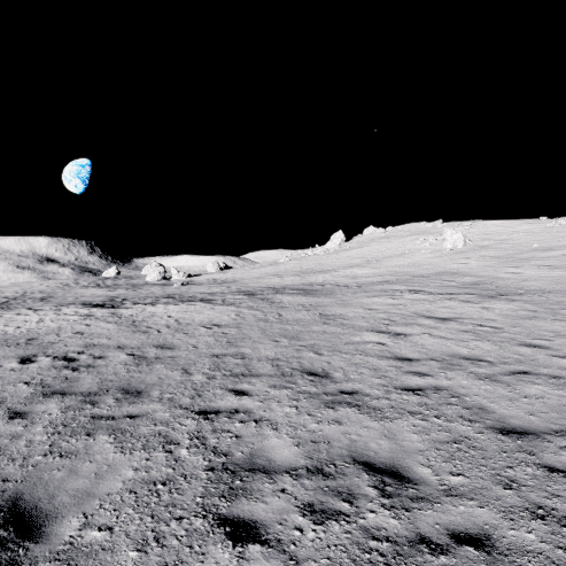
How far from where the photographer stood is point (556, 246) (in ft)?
109

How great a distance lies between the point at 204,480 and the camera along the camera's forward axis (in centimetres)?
497

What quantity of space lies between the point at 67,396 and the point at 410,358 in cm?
816

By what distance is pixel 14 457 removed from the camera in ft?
19.4

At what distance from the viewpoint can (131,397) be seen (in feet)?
26.9

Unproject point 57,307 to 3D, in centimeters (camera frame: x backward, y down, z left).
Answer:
(-2654, 160, 1515)

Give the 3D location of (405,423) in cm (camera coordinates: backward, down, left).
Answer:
(-619, 236, -210)

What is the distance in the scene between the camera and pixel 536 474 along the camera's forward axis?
455cm

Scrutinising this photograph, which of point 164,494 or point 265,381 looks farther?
point 265,381

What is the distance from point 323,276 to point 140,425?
3286 cm

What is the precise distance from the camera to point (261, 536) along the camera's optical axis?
390 cm

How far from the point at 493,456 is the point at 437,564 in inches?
88.7

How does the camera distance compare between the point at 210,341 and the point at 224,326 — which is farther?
the point at 224,326

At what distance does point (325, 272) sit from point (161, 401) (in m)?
34.6

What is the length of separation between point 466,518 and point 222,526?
260 centimetres

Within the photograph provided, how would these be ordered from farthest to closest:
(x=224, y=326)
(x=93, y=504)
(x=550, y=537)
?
(x=224, y=326) > (x=93, y=504) > (x=550, y=537)

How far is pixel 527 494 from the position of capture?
4.20m

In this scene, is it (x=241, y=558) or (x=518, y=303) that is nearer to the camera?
(x=241, y=558)

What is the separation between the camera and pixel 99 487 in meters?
4.98

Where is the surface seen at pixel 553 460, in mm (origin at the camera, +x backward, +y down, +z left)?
(-4808, 2408, -3671)

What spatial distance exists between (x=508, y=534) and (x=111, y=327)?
53.2ft

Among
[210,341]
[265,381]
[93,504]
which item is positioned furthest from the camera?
[210,341]

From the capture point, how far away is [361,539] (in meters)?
3.75
